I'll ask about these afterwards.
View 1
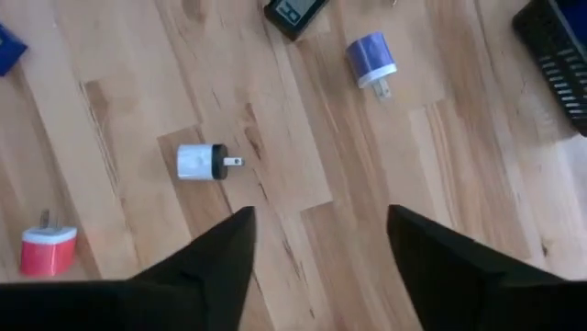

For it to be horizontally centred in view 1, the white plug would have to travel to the right.
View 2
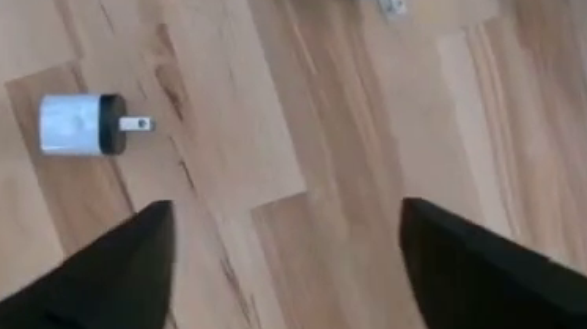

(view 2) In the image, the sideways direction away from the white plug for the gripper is right.
